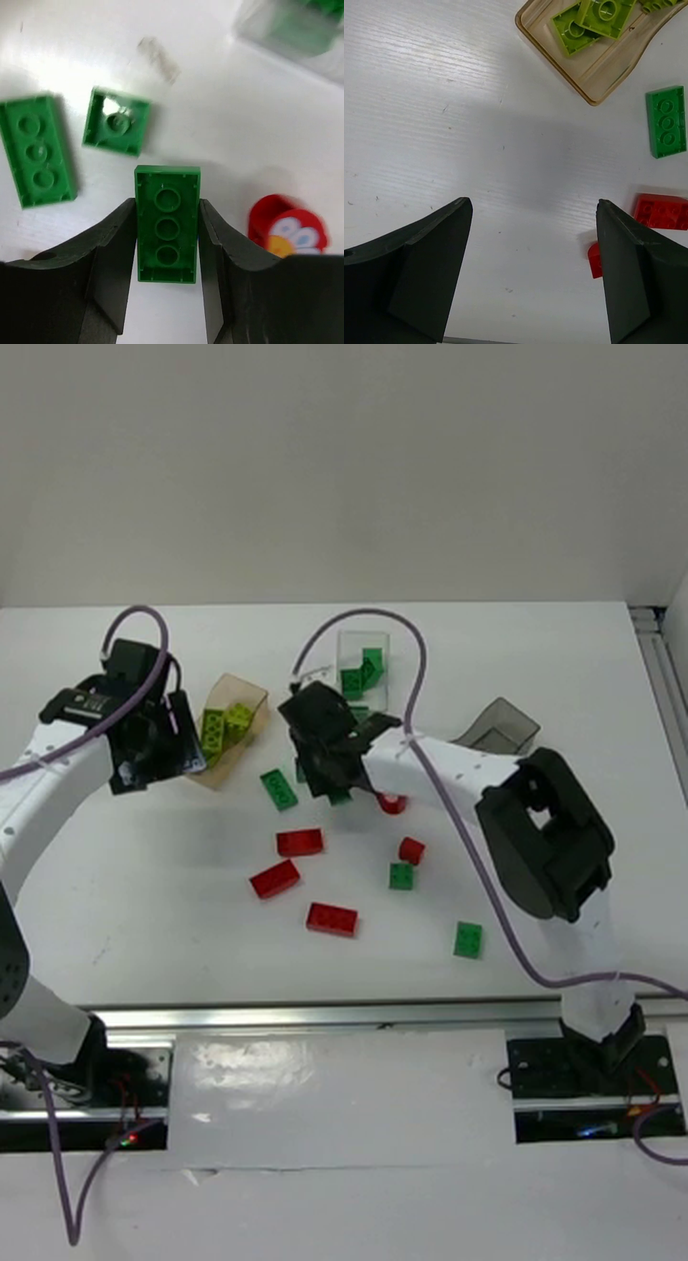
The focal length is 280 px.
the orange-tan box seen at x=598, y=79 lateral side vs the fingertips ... Right
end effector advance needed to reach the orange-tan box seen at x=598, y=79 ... 14.7 centimetres
